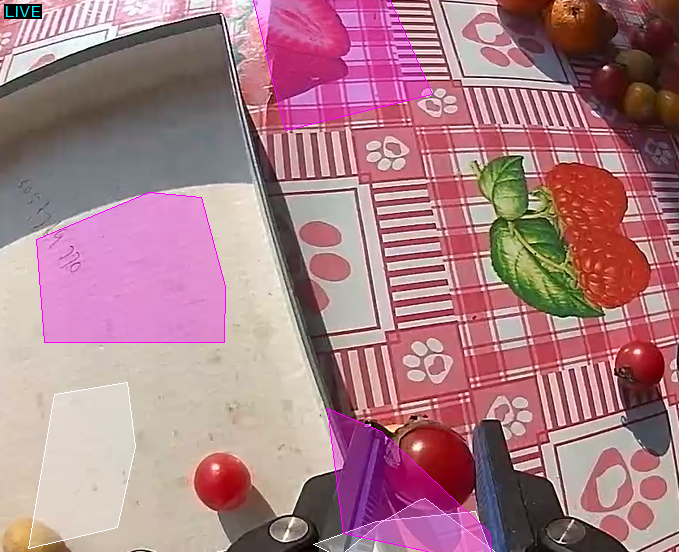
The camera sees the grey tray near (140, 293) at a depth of 7.3 inches.
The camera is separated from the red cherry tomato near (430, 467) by 4.0 inches.
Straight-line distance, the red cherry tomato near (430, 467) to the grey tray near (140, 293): 5.2 inches.
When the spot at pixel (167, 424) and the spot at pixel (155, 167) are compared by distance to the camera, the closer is the spot at pixel (167, 424).
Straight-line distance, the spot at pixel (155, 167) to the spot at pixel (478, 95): 6.1 inches.
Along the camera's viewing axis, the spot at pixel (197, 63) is 8.1 inches out.
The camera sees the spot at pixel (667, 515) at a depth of 6.8 inches.
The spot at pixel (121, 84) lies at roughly 7.9 inches from the camera.
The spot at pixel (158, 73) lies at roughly 8.0 inches from the camera.
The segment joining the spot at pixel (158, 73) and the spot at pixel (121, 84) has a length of 0.7 inches.
